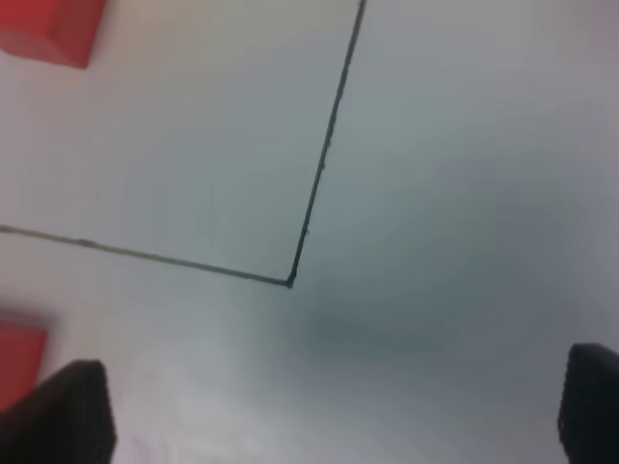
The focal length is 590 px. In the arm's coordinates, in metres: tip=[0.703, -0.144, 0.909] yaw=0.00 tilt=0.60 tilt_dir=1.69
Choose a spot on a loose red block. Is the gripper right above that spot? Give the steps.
Loose red block: at (14, 362)
Where the gripper would land: (332, 363)
Gap right in the image ≈ -0.134 m
Gap up in the image ≈ 0.001 m
Image right, in the arm's axes = (cos(yaw), sin(yaw)) = (cos(0.00), sin(0.00)) = (1.000, 0.000)
Image up, in the arm's axes = (-sin(yaw), cos(yaw)) = (0.000, 1.000)
Move = gap right * image right + gap up * image up = -0.134 * (1.000, 0.000) + 0.001 * (0.000, 1.000) = (-0.134, 0.001) m
Goal = tip + move = (0.703, -0.144) + (-0.134, 0.001) = (0.569, -0.143) m
Length of the move = sqrt((-0.134)^2 + 0.001^2) = 0.134 m
Lined up (within 0.02 m)? 0.134 >= 0.02, so no
